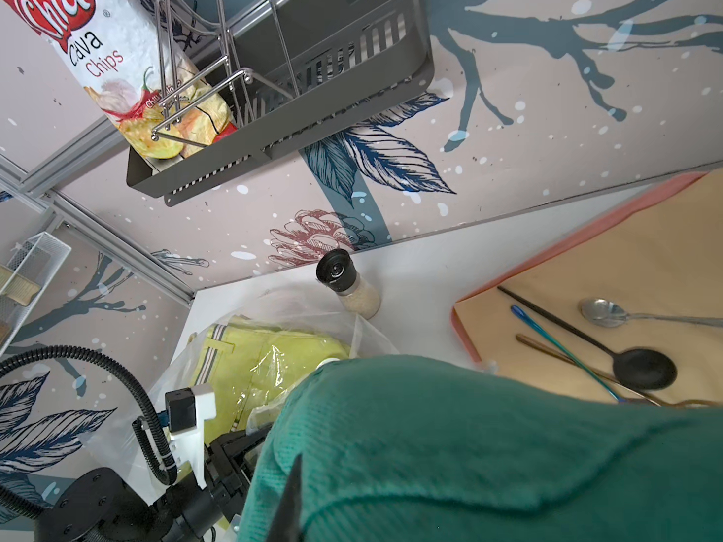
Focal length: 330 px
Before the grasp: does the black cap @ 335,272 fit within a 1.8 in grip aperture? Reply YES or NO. NO
